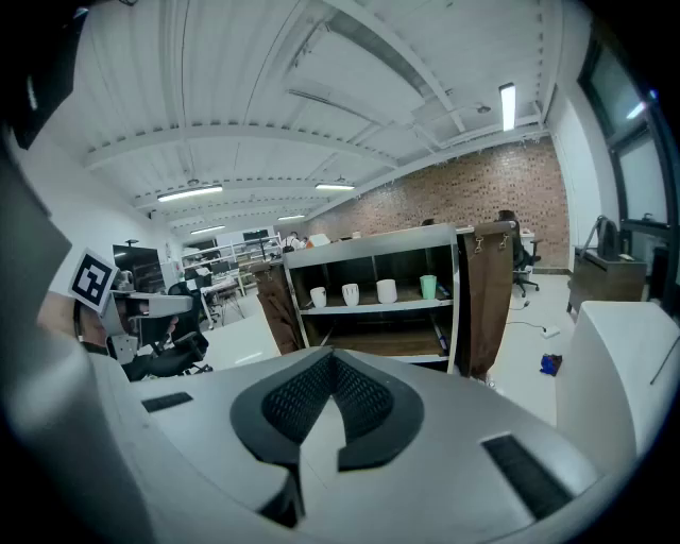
Is it the green cup at column 428, row 285 or the surface at column 418, row 209 that's farther from the camera? the surface at column 418, row 209
Is it the case that the surface at column 460, row 276 is closer to the camera than the surface at column 402, row 255? yes
Assess if the surface at column 437, row 215 is at a larger distance from the camera than the surface at column 411, row 292. yes
